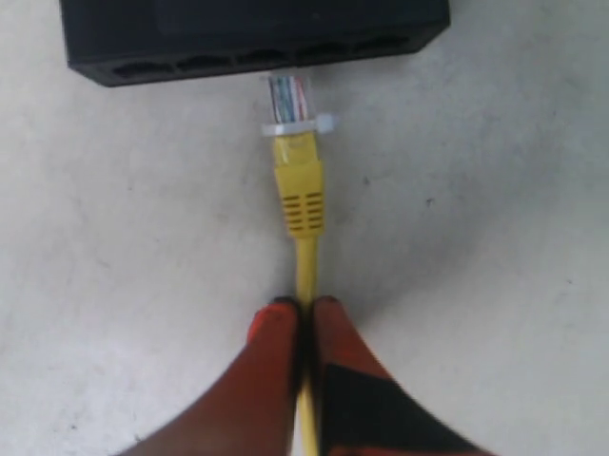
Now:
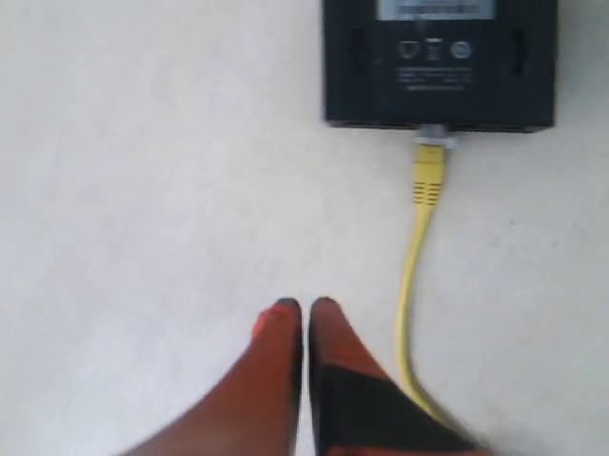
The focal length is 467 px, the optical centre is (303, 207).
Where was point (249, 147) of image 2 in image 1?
out of view
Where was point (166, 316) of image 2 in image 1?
out of view
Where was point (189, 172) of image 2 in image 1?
out of view
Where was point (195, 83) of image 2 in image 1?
out of view
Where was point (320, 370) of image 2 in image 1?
on the gripper
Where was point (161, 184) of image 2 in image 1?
out of view
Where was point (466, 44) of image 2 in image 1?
out of view
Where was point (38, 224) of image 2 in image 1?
out of view
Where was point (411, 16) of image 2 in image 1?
out of view
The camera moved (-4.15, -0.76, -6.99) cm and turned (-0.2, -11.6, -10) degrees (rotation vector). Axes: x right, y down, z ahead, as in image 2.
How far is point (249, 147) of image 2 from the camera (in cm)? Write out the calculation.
In image 1: out of view, so can't triangulate
Depth ≈ 20.0 cm
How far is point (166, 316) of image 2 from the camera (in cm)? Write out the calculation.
In image 1: out of view, so can't triangulate
Depth ≈ 21.3 cm
